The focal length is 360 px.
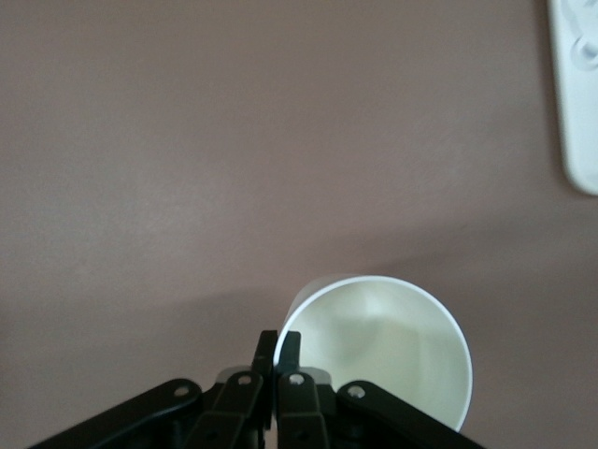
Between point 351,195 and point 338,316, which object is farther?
point 351,195

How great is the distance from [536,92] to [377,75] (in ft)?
0.490

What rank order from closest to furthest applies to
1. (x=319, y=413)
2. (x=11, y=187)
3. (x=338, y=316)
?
(x=319, y=413) < (x=338, y=316) < (x=11, y=187)

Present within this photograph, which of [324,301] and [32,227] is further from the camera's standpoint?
[32,227]

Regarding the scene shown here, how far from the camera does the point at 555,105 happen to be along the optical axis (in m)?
0.331

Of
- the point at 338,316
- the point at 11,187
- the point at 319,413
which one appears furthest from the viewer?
the point at 11,187

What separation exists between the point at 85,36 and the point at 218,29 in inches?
4.54

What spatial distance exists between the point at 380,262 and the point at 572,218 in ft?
0.602

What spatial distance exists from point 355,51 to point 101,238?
27.9 cm

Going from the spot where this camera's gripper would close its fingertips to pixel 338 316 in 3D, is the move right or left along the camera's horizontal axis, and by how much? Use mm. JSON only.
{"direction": "right", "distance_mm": 32}

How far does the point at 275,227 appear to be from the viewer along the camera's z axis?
1.050 feet

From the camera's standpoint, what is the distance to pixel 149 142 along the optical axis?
0.316 meters

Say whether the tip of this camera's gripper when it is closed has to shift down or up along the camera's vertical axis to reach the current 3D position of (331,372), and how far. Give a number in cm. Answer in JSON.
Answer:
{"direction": "down", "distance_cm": 2.3}

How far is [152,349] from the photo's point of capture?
1.035 ft

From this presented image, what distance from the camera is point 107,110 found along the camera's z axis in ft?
1.032

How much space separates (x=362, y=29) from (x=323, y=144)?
4.33 inches

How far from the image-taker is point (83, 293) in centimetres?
31.3

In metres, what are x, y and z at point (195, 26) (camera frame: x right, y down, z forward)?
(-0.094, -0.178, 0.318)

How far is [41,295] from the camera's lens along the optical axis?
0.312m

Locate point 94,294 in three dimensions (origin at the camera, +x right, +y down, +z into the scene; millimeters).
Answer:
(-181, 57, 314)

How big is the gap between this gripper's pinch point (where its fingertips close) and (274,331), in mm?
17

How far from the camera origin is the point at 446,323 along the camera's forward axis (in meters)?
0.155

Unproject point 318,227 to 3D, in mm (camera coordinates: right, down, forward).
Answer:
(14, -1, 322)

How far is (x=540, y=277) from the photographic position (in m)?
0.330

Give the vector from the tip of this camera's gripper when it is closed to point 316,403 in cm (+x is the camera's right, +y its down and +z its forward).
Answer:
(1.5, -1.1, -5.8)

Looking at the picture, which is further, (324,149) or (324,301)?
(324,149)

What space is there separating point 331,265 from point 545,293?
19.9 centimetres
